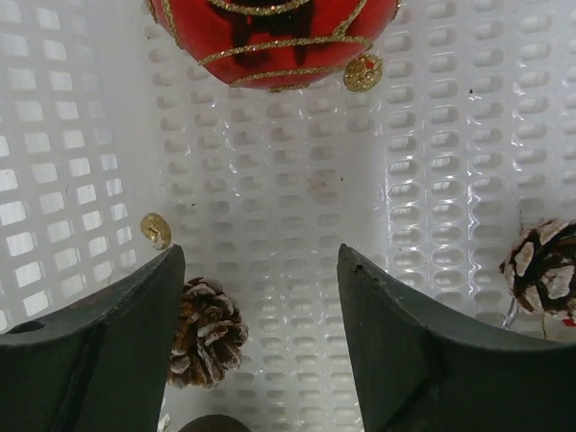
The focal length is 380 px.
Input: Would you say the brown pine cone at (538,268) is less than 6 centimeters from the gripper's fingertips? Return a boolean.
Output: False
